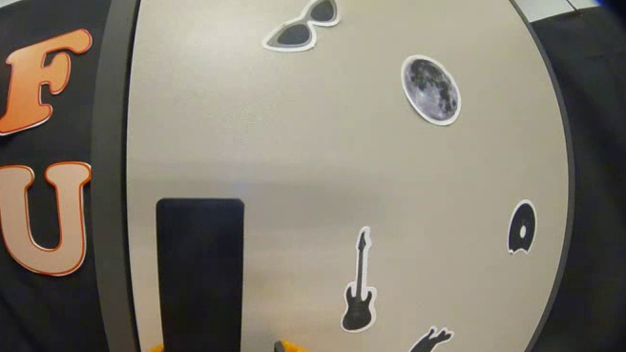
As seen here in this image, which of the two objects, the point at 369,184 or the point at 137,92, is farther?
the point at 369,184

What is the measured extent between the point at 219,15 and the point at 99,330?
2.499 feet

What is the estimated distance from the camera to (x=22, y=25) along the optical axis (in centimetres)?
51.6

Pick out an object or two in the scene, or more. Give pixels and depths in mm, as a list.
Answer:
- pale door (275, 176): 130 mm

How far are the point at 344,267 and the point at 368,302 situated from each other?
0.03 metres

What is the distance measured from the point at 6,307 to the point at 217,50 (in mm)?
888

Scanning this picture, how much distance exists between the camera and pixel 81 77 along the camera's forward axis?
0.57 meters

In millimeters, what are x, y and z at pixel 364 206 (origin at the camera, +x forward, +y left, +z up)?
(142, -24, -15)

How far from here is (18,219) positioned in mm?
478

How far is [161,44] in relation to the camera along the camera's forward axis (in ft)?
0.39

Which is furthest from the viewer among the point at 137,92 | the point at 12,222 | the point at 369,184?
the point at 12,222

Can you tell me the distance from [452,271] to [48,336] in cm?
86.4

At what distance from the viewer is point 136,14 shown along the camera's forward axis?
0.376 ft

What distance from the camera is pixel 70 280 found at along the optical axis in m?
0.51

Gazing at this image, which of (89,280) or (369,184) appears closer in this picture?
(369,184)

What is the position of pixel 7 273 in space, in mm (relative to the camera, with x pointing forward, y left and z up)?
(446, 725, -252)

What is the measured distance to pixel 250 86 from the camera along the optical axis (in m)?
0.13

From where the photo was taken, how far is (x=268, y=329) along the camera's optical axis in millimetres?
125
